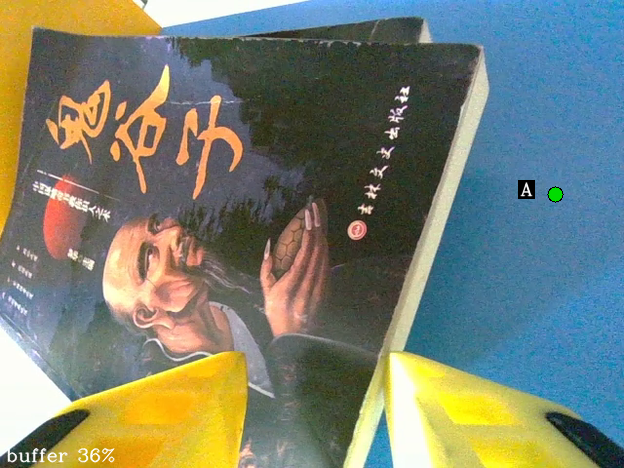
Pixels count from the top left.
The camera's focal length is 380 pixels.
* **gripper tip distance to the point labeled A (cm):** 9.4
